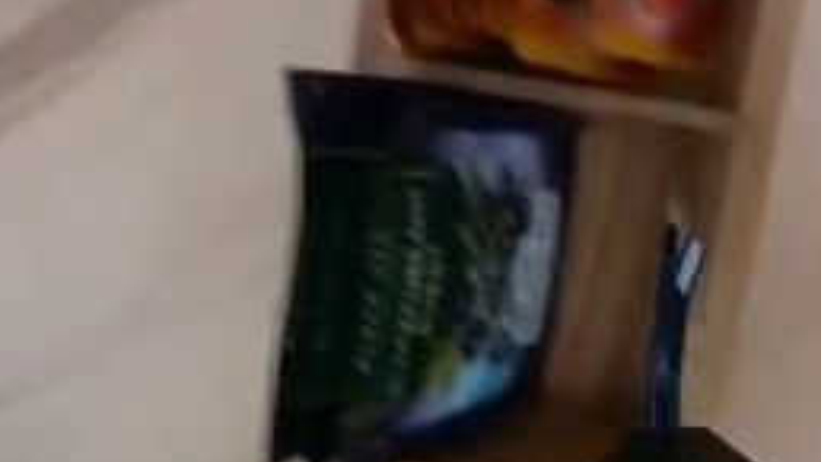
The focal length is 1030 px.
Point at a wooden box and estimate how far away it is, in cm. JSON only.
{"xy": [641, 157], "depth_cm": 23.2}
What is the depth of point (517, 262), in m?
0.21
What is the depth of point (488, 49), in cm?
17.3
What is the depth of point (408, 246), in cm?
17.6
